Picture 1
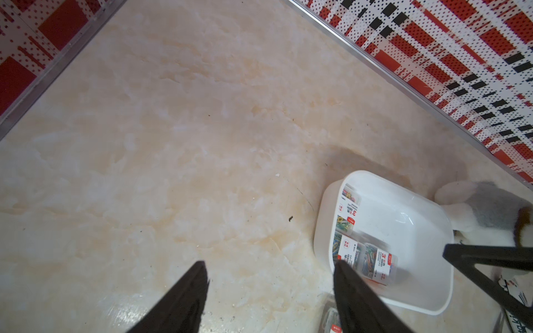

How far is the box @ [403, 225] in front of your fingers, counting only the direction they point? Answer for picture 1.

about 224 mm

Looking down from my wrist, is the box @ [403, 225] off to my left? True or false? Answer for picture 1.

false

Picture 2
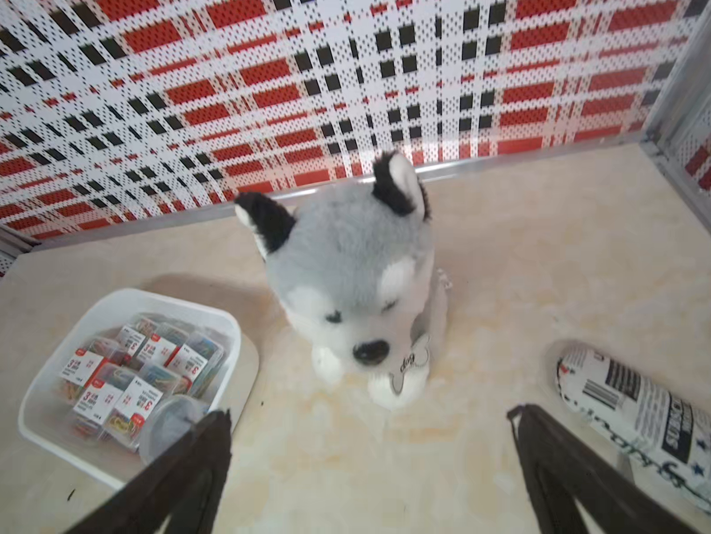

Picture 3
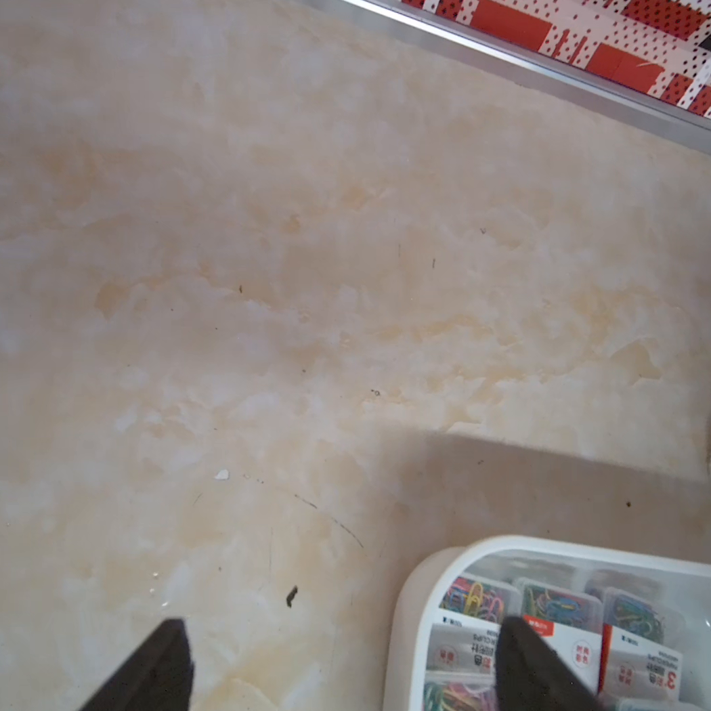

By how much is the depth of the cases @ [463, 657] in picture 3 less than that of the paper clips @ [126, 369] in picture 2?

134 mm

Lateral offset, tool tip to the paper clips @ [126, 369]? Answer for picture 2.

298 mm left

